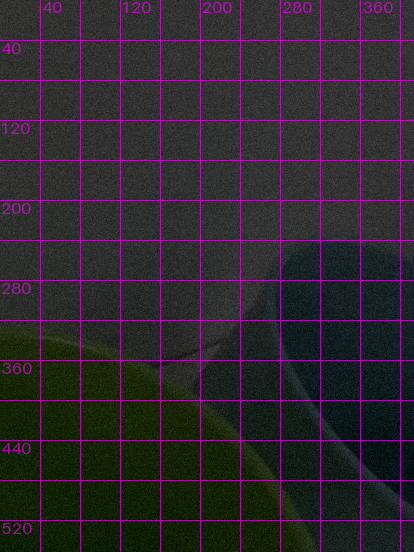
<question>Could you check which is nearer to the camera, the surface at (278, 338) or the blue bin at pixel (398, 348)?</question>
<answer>surface at (278, 338)</answer>
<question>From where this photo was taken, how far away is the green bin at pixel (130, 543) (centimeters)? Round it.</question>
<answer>27</answer>
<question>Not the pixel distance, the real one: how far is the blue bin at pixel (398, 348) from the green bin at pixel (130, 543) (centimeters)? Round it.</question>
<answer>20</answer>
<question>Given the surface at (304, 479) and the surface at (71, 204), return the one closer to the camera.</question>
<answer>surface at (304, 479)</answer>
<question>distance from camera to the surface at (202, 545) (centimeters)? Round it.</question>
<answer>25</answer>
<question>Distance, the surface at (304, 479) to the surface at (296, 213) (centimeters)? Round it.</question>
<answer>28</answer>
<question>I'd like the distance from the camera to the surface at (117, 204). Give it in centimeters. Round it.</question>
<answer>36</answer>
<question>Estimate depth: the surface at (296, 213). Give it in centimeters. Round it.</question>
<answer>52</answer>
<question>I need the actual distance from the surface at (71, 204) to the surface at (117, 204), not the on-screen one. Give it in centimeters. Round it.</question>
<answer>3</answer>
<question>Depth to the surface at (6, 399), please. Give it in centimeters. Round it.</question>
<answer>24</answer>
